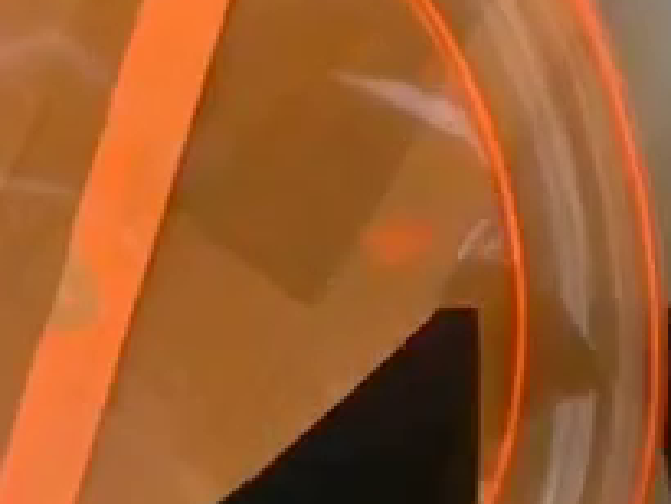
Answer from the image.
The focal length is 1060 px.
Operator: Say the depth of point [139, 73].
Robot: The depth is 13.1 cm.
Operator: What is the distance between the camera and point [224, 453]?
Robot: I'd say 13.0 cm.
Operator: From where this photo was taken, how far away is point [361, 234]?
Robot: I'd say 12.0 cm.
Operator: Is point [266, 391] more than 20 cm from where the picture was taken?
Robot: no
Operator: In this picture, how far from the camera is point [427, 198]?
Robot: About 11.6 cm.
Operator: Depth of point [60, 417] from the viewer?
Robot: I'd say 14.0 cm.
